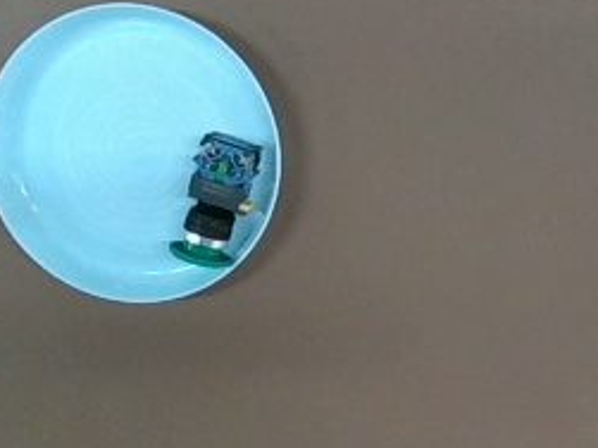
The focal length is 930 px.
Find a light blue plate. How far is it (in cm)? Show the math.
Location: (103, 103)
Edge pixels: (64, 18), (199, 289)
Apparent size = √((199 − 64)² + (289 − 18)²) = 303 px
True size ≈ 18.5 cm
Distance = focal length × true size / apparent size = 930 × 18.5 / 303 = 56.8 cm
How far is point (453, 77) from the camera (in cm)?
56.7
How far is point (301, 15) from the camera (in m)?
0.563
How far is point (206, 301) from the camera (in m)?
0.599
